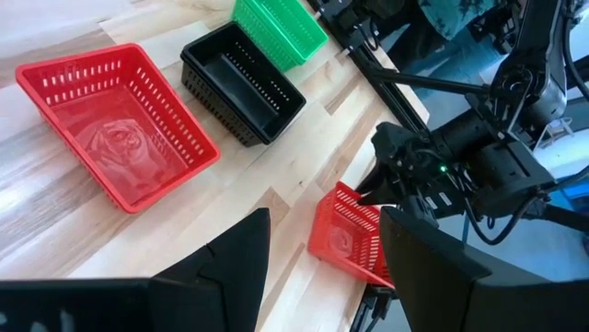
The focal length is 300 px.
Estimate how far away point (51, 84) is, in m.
0.279
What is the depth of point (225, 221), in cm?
38.1
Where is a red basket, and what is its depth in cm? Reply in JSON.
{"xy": [105, 98], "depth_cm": 33.7}
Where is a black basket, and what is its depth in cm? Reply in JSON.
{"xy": [232, 77], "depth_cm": 46.1}
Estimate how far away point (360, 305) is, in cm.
47.3
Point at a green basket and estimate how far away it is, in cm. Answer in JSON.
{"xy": [281, 36], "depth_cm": 47.4}
